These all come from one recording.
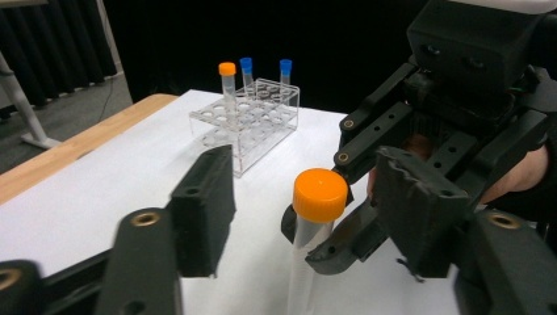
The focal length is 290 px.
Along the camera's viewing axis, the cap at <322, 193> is 10.7 centimeters out.
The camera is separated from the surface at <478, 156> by 11.8 centimeters.
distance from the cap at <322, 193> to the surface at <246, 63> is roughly 34.0 centimeters
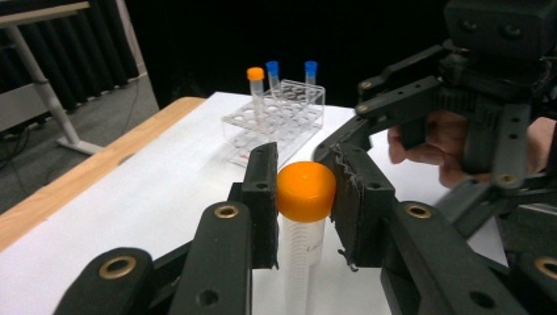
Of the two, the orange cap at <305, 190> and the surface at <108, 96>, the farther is the surface at <108, 96>.
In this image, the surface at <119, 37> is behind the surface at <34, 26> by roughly 50.5 centimeters.
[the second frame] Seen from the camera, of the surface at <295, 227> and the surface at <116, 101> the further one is the surface at <116, 101>.
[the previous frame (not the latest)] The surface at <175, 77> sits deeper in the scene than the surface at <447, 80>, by 122.5 centimeters.
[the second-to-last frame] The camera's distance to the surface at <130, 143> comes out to 43.8 centimeters.
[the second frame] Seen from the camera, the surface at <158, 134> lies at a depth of 54.2 centimeters.
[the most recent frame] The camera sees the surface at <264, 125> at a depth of 37.4 centimeters.
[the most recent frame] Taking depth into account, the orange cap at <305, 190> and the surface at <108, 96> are 259.2 centimeters apart.
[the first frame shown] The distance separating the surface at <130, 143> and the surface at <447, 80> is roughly 42.9 centimeters.
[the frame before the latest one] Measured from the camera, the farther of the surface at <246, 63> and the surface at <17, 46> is the surface at <17, 46>.
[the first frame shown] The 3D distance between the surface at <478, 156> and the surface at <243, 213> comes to 24.6 centimeters.
